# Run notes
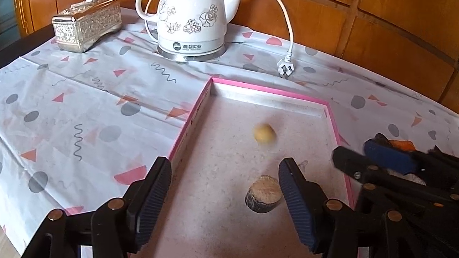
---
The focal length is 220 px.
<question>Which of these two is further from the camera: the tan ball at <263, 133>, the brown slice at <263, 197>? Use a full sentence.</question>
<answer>Between the tan ball at <263, 133> and the brown slice at <263, 197>, the object deeper in the scene is the tan ball.</answer>
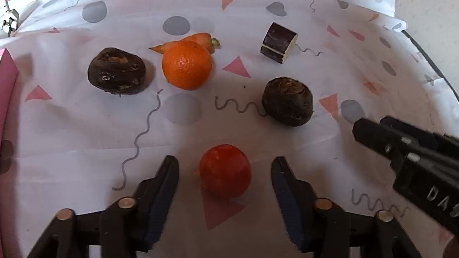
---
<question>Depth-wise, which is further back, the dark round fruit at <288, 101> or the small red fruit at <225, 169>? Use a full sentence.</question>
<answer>Checking the dark round fruit at <288, 101> against the small red fruit at <225, 169>, the farther from the camera turns out to be the dark round fruit.</answer>
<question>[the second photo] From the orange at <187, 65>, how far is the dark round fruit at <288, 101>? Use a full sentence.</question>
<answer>The distance of the orange at <187, 65> from the dark round fruit at <288, 101> is about 77 millimetres.</answer>
